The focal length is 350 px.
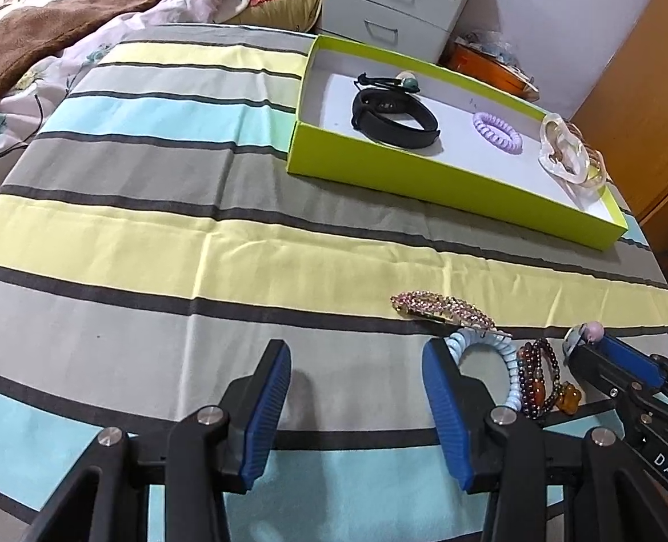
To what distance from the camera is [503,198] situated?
19.7 centimetres

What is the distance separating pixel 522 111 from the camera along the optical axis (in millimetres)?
290

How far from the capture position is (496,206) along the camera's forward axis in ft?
0.671

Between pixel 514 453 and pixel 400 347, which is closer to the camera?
pixel 514 453

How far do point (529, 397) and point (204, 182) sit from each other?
0.637 ft

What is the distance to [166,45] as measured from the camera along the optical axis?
25.0 cm

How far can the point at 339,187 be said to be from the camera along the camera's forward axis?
0.644ft

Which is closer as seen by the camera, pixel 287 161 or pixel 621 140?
pixel 287 161

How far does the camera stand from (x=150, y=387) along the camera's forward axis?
0.385 ft

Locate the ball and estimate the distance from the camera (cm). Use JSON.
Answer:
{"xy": [592, 332], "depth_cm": 16.6}

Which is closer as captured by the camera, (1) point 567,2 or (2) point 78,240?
(2) point 78,240

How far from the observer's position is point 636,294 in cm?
22.6

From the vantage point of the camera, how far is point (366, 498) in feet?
0.375

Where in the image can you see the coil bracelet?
(510, 358)

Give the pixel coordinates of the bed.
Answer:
[18,24]

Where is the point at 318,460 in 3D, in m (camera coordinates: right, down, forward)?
(-0.007, 0.072, 0.119)

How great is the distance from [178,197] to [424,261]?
0.133 meters

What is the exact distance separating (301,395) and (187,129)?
169mm

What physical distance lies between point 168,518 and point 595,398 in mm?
223

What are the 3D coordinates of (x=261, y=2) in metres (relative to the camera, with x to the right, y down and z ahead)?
(-0.189, -0.649, 0.660)
